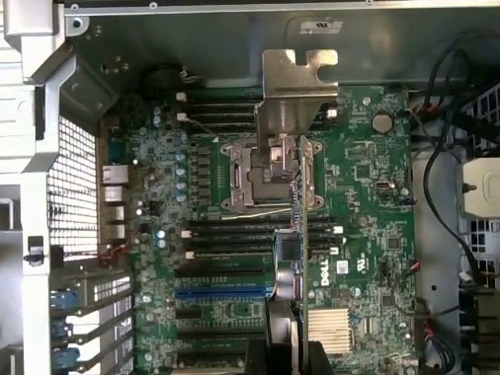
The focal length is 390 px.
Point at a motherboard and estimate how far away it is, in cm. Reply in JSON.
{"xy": [209, 201], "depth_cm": 39.1}
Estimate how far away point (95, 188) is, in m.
0.353
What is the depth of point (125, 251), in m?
0.385
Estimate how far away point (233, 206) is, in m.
0.391
